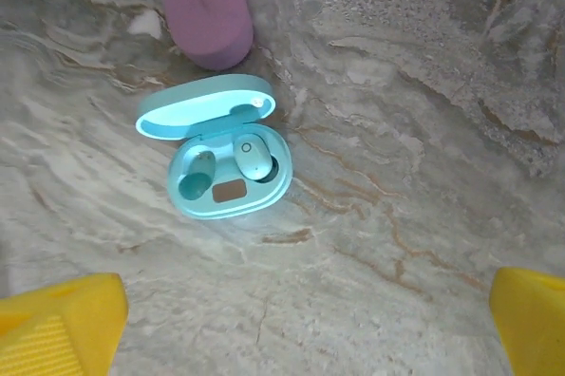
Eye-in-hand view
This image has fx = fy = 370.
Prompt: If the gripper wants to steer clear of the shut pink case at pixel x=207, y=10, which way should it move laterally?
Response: right

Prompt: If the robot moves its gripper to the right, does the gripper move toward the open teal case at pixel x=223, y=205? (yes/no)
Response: no

